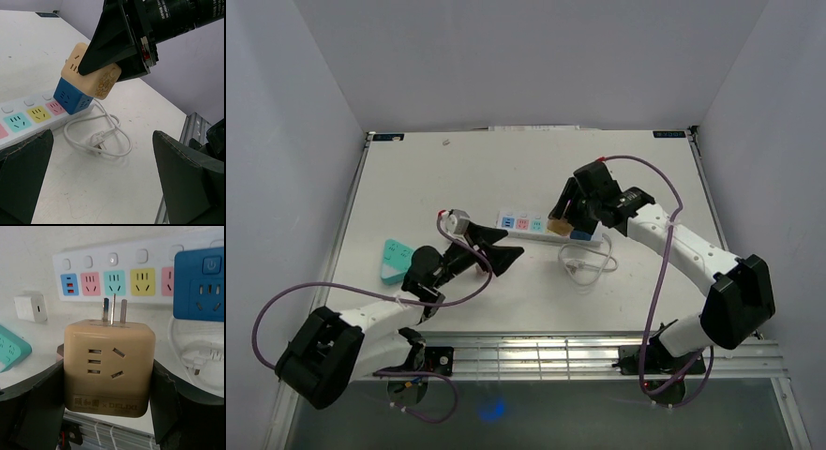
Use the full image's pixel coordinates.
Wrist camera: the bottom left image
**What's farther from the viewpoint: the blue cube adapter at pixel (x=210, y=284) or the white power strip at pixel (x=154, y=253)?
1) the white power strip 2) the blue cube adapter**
1

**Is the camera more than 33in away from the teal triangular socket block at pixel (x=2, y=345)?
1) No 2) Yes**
1

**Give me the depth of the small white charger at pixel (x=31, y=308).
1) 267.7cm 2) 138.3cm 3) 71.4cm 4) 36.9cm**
4

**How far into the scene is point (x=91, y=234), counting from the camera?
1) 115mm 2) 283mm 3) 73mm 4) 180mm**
2

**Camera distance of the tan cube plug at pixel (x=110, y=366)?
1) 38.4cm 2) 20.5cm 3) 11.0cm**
3

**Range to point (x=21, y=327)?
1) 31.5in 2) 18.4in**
2

